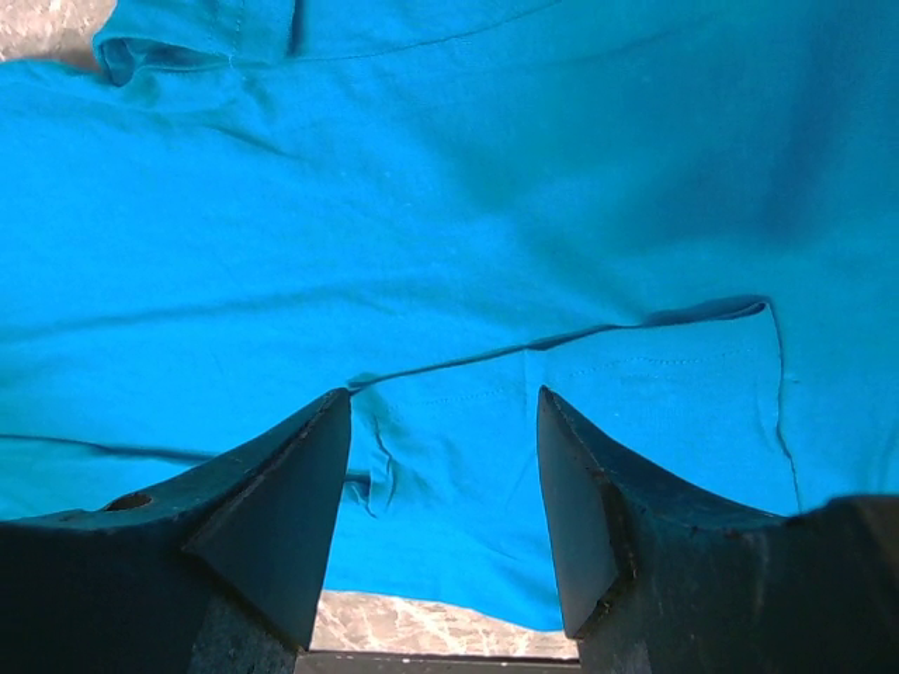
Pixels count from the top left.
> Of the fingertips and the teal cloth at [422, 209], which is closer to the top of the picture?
The teal cloth at [422, 209] is closer to the top edge than the fingertips.
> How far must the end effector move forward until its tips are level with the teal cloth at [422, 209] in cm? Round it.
The approach depth from the fingertips to the teal cloth at [422, 209] is about 7 cm.
